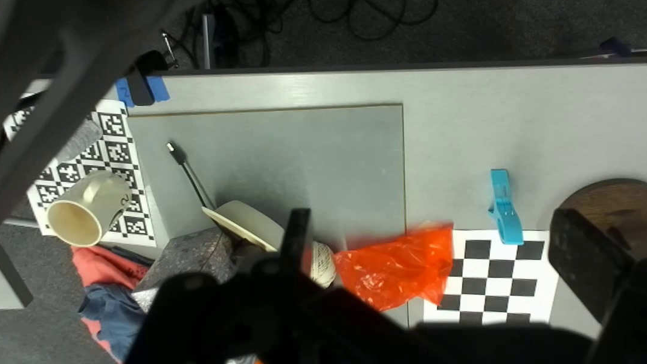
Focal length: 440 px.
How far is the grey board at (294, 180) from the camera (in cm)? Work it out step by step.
Physical span ≈ 41.9 cm
Edge pixels: (151, 186), (403, 176)
Apparent span = √((403 − 151)² + (186 − 176)²) = 252 px
Distance from the camera = focal length × physical span / apparent span = 440 × 41.9 / 252 = 73.2 cm
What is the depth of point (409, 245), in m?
0.722
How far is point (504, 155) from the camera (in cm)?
63.2
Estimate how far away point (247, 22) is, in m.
1.355
